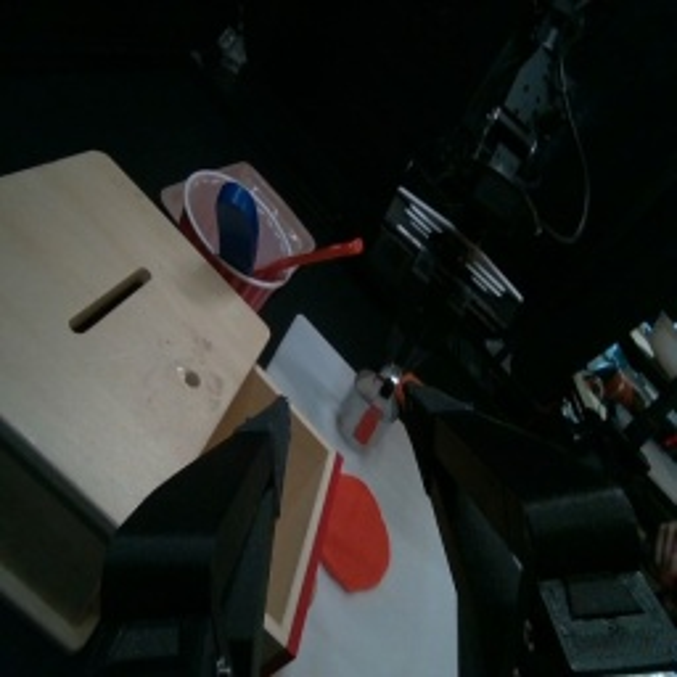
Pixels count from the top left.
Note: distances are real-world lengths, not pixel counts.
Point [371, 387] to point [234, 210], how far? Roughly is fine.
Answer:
~202 mm.
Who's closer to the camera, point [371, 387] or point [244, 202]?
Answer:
Point [244, 202].
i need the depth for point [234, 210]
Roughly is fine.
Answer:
~276 mm.
